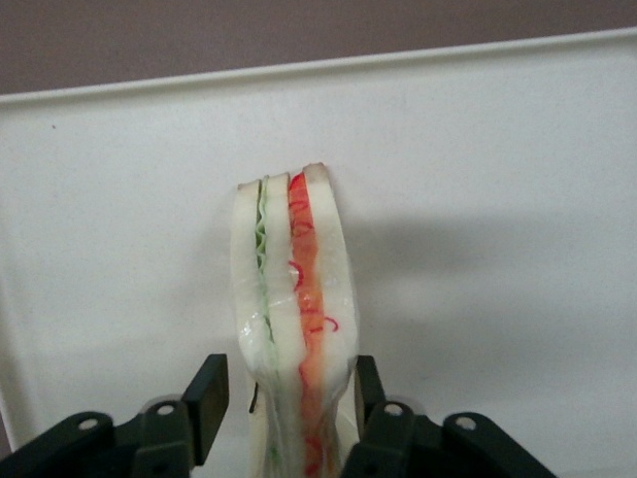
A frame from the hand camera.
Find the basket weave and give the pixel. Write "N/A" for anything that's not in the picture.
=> N/A
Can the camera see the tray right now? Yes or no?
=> Yes
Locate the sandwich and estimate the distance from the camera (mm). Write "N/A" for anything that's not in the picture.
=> (294, 303), 154 millimeters
